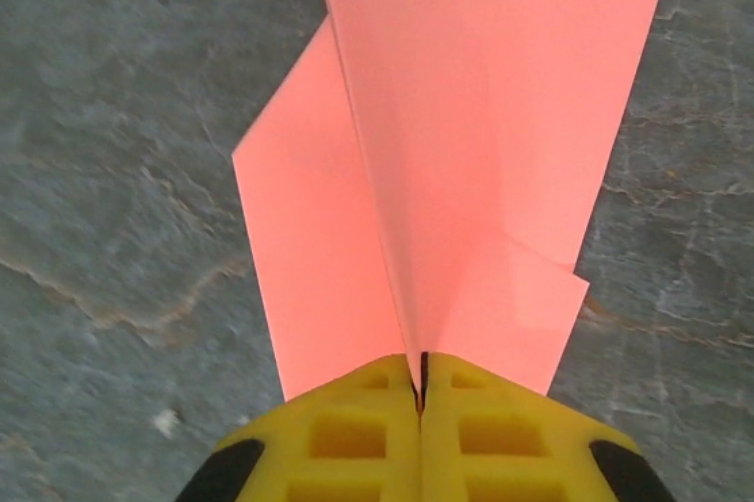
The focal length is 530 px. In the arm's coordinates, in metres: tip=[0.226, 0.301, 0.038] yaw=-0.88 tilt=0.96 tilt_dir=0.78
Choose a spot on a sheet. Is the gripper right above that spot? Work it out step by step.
Sheet: pixel (446, 107)
Spot straight below the gripper: (439, 398)
Error right in the image ~ 0.003 m
Error up in the image ~ 0.073 m
Image right, in the arm's axes = (cos(yaw), sin(yaw)) = (cos(-0.88), sin(-0.88)) = (0.637, -0.771)
Image up, in the arm's axes = (-sin(yaw), cos(yaw)) = (0.771, 0.637)
Move = error right * image right + error up * image up = 0.003 * (0.637, -0.771) + 0.073 * (0.771, 0.637) = (0.058, 0.044) m
Target = tip + move = (0.226, 0.301) + (0.058, 0.044) = (0.284, 0.345) m
Distance to move = sqrt(0.058**2 + 0.044**2) = 0.073 m
Lined up (within 0.02 m)? 0.073 >= 0.02, so no
